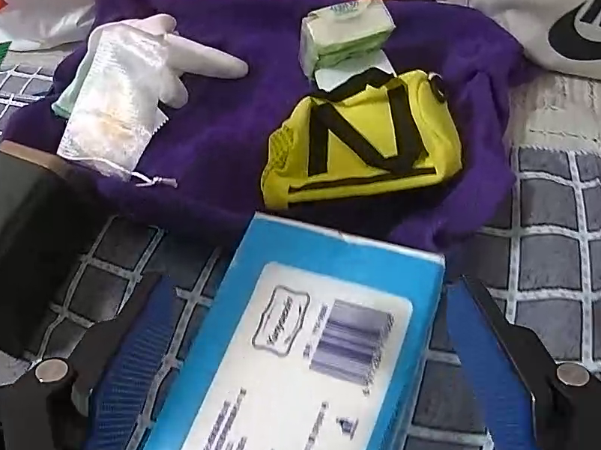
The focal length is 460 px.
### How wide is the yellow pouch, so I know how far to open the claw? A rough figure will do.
~4 inches.

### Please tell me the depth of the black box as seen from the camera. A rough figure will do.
~9 inches.

